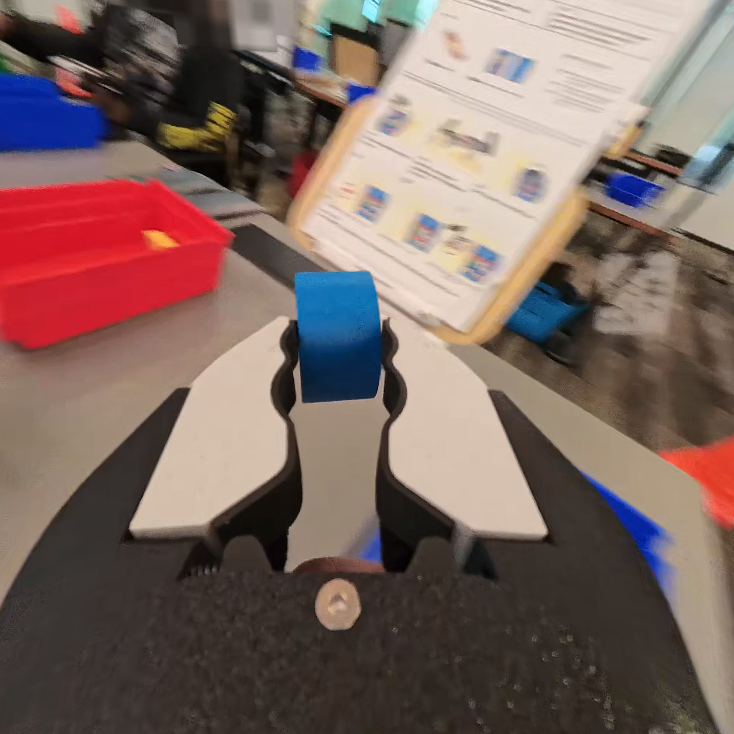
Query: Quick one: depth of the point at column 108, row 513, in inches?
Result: 2.4 inches.
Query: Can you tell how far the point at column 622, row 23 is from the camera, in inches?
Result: 15.9 inches.
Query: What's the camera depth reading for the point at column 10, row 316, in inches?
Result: 14.3 inches.
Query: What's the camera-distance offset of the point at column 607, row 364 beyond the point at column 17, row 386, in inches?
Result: 71.8 inches.
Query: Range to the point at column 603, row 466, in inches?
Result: 22.5 inches.
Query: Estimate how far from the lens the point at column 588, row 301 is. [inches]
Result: 89.0 inches.
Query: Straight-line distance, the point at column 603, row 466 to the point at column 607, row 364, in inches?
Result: 75.8 inches.
